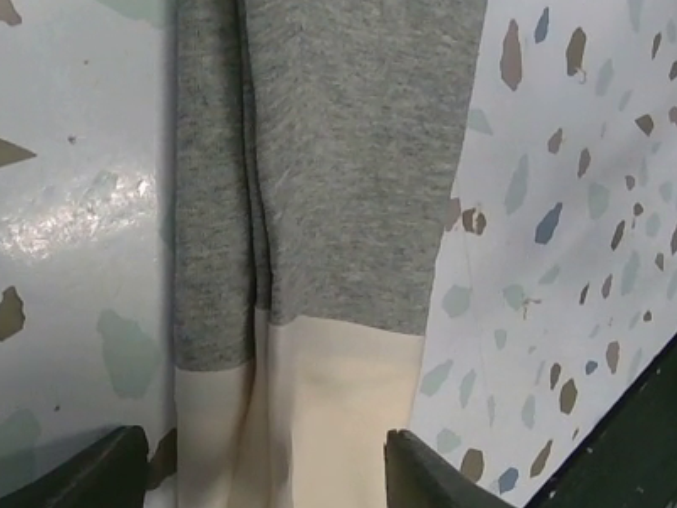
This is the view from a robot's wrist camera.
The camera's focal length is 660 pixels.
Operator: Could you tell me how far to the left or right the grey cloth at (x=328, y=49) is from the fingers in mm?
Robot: Right: 15 mm
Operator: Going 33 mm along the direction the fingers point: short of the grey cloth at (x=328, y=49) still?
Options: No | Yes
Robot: Yes
